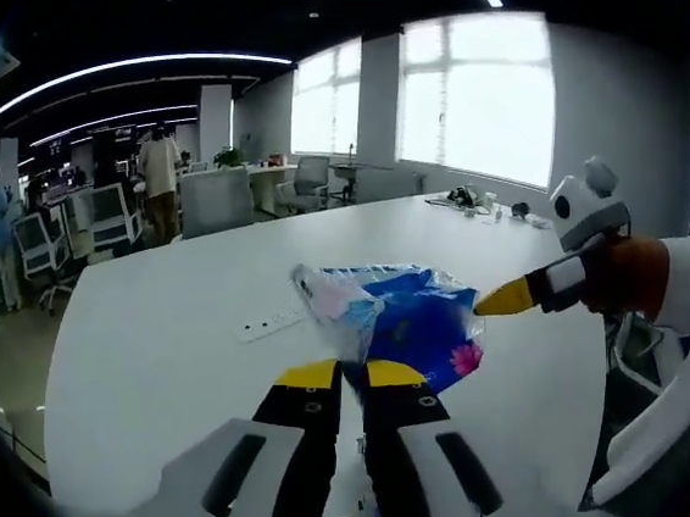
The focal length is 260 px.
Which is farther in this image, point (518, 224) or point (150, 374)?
point (518, 224)

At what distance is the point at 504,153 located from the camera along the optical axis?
1.878m

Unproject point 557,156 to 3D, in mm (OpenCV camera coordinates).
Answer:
(1770, -822, 1461)

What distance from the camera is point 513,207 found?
134.2 cm

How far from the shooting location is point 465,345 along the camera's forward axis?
16.6cm

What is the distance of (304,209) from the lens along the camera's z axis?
298.8 cm

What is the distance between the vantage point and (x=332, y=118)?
11.165 feet

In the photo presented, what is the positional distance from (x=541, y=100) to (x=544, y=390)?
236.5cm

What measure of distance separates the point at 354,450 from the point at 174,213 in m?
2.724

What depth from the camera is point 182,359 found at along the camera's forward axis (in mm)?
344

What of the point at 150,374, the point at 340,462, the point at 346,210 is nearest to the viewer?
the point at 340,462

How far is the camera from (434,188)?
97.74 inches

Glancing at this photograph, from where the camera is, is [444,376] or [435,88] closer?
[444,376]

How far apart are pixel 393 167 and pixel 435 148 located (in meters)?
0.572

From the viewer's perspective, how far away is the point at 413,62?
220.5cm

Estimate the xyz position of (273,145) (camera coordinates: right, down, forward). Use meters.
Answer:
(-1.456, -2.259, 4.701)

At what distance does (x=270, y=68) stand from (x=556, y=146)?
519.0 centimetres

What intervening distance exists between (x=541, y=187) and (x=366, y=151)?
209.5 centimetres

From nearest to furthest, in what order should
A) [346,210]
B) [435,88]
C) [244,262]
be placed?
[244,262]
[346,210]
[435,88]

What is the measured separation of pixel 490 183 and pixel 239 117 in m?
6.198

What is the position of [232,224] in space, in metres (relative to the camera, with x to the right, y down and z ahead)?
(-0.688, -0.198, 1.452)

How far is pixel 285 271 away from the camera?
2.121 feet

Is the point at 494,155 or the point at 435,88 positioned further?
the point at 435,88
